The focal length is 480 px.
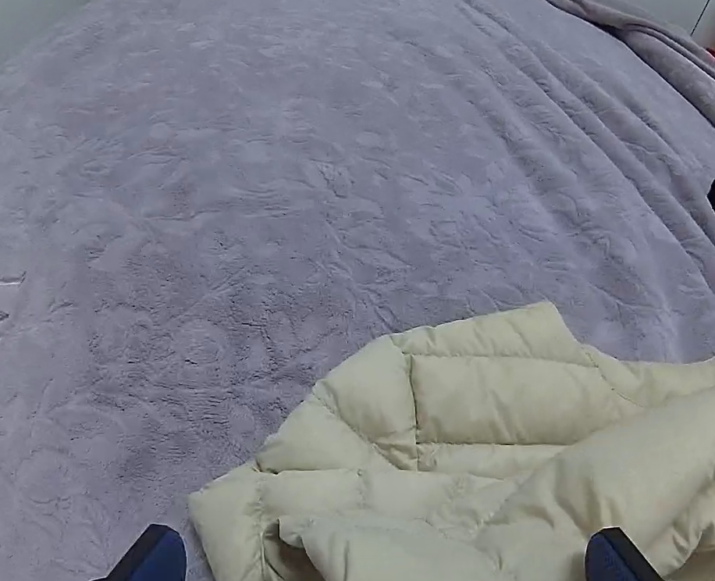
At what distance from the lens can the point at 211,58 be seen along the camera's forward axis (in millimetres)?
473

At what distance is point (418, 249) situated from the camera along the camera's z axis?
12.12 inches

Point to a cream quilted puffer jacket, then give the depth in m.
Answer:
(536, 545), 0.126 m

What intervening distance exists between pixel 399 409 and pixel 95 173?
29.2 cm

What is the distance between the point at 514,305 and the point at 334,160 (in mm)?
176

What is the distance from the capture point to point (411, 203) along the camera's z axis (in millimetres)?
341

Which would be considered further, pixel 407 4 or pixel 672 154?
pixel 407 4

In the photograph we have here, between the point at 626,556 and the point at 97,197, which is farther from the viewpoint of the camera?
the point at 97,197

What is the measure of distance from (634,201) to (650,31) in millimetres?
801

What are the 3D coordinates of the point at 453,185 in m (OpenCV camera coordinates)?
(0.072, -0.083, 0.364)

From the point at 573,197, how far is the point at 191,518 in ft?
1.198

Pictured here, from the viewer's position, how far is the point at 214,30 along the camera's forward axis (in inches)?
20.96

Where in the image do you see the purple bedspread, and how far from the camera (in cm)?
(240, 186), 32.7 cm

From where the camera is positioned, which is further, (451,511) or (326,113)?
(326,113)

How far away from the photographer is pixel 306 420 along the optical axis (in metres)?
0.192

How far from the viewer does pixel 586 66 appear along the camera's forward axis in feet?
2.091

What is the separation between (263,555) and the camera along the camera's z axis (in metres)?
0.152

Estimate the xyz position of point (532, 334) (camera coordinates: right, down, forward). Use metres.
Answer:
(0.087, 0.020, 0.228)

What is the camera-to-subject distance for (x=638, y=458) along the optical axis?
13.7 cm
